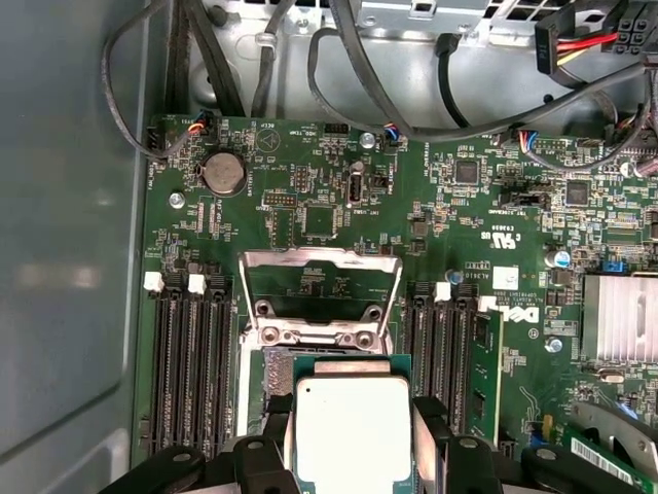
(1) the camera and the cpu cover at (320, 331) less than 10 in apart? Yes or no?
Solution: yes
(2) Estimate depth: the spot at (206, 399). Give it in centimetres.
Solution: Estimated at 20.4 cm.
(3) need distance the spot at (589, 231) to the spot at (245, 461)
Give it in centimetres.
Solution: 20.2 cm or so.
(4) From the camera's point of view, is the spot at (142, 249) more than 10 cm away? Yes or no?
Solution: yes
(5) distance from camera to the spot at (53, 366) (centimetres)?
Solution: Roughly 14.5 cm from the viewpoint.
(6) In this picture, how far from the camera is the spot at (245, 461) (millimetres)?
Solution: The spot at (245, 461) sits about 95 mm away.
